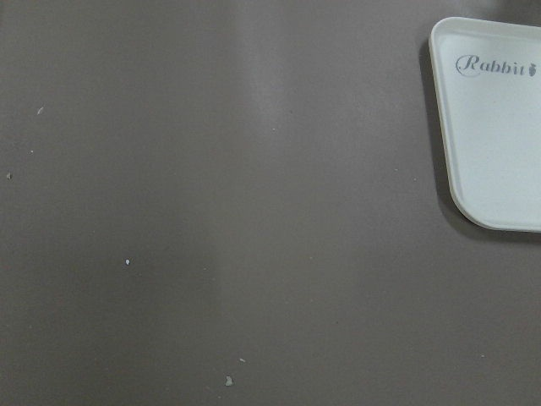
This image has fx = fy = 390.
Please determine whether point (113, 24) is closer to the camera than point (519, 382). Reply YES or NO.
NO
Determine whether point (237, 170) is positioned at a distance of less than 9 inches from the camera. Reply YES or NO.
NO
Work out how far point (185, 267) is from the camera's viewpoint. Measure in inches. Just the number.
11.1
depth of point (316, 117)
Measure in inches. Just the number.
13.4
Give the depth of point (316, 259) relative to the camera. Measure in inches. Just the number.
11.7
